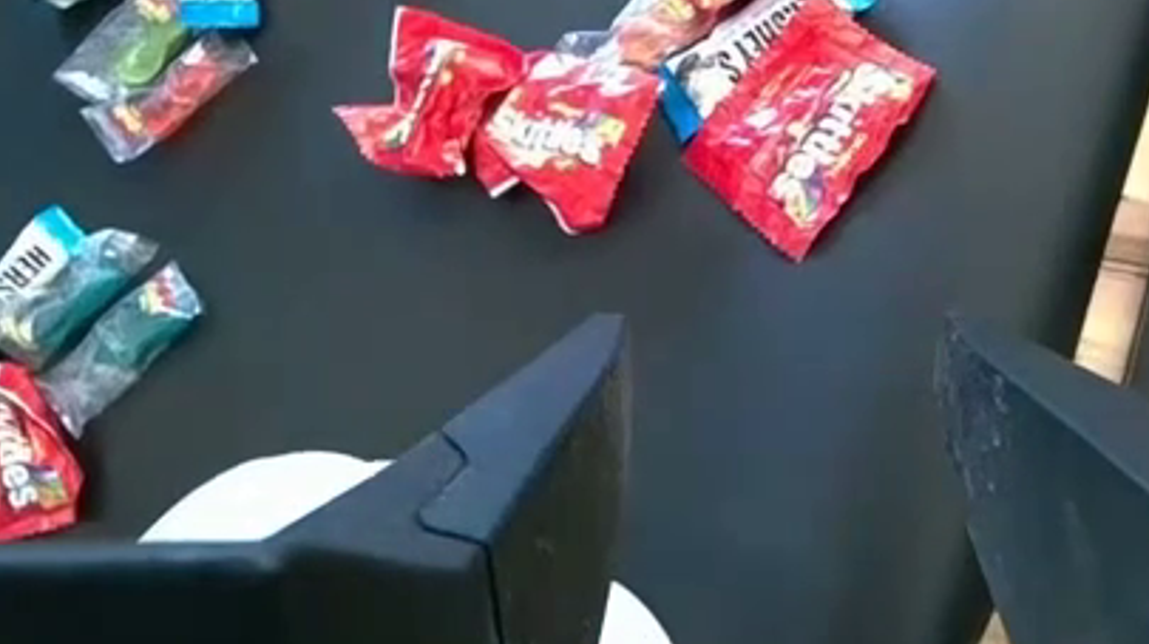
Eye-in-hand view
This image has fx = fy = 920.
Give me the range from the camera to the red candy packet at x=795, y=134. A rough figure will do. That's 33 cm.
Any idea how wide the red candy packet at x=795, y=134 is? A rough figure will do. About 8 cm, judging by the image.
